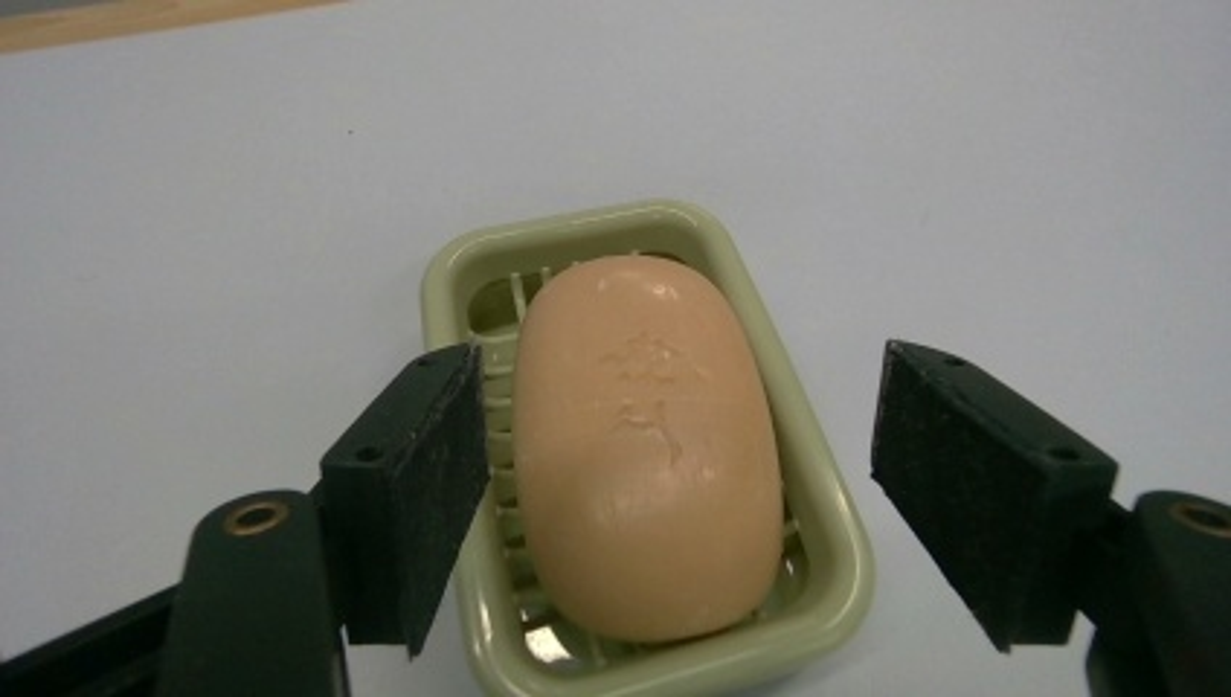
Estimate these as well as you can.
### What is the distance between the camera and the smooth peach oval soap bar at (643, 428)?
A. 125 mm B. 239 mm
A. 125 mm

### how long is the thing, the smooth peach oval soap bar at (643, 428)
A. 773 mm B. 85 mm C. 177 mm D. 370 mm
B. 85 mm

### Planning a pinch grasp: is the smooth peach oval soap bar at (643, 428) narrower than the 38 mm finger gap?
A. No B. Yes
A. No

